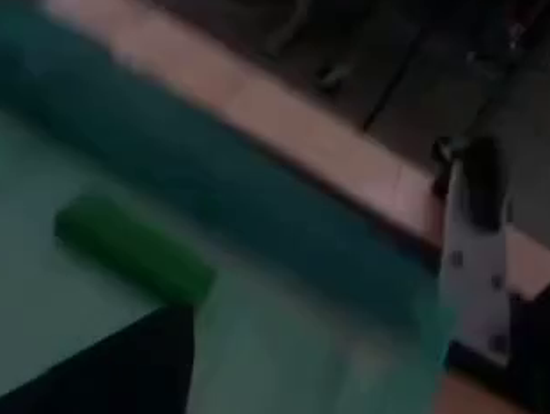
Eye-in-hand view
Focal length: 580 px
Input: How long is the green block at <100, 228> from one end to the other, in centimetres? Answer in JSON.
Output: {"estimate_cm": 7.6}
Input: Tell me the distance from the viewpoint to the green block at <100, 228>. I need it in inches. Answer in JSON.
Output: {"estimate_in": 10.3}
